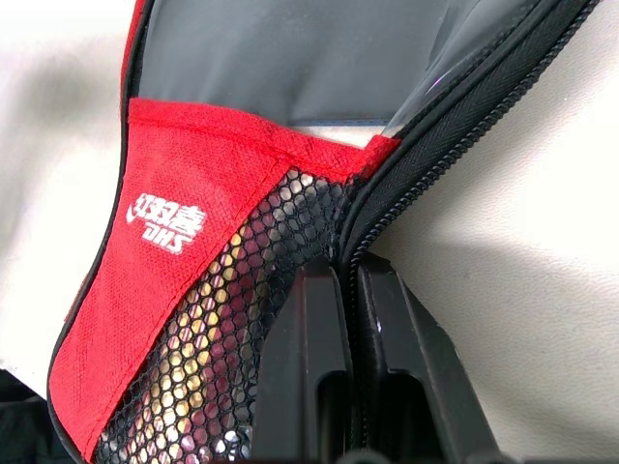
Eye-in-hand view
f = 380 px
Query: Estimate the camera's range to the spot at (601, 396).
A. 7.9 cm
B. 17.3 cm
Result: A
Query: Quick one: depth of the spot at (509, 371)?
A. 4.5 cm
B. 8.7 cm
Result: B
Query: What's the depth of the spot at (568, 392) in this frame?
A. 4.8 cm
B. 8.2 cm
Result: B
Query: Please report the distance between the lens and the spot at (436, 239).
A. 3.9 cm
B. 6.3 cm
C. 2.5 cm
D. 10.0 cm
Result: D
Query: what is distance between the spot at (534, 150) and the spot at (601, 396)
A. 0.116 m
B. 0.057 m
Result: B
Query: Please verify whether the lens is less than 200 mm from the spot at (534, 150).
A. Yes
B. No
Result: A
